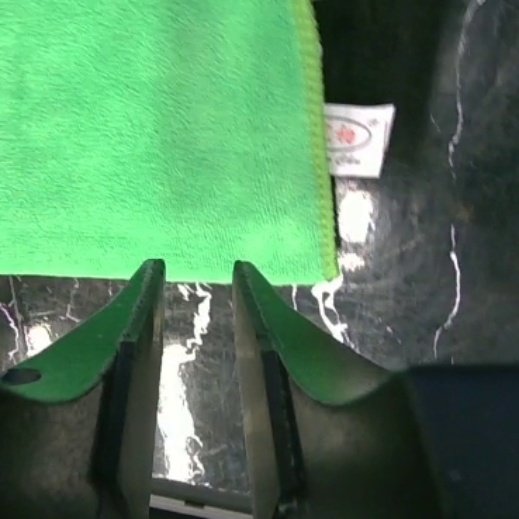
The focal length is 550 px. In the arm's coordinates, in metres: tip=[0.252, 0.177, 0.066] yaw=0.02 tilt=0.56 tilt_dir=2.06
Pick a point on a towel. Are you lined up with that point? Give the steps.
Towel: at (27, 66)
Where the gripper would land: (236, 208)
Offset right in the image ≈ -0.075 m
Offset up in the image ≈ 0.047 m
Image right, in the arm's axes = (cos(yaw), sin(yaw)) = (cos(0.02), sin(0.02)) = (1.000, 0.020)
Image up, in the arm's axes = (-sin(yaw), cos(yaw)) = (-0.020, 1.000)
Move = offset right * image right + offset up * image up = -0.075 * (1.000, 0.020) + 0.047 * (-0.020, 1.000) = (-0.076, 0.045) m
New position = tip + move = (0.252, 0.177) + (-0.076, 0.045) = (0.176, 0.222) m
Distance to move = sqrt((-0.076)^2 + 0.045^2) = 0.088 m
Lined up (within 0.02 m)? 0.088 >= 0.02, so no
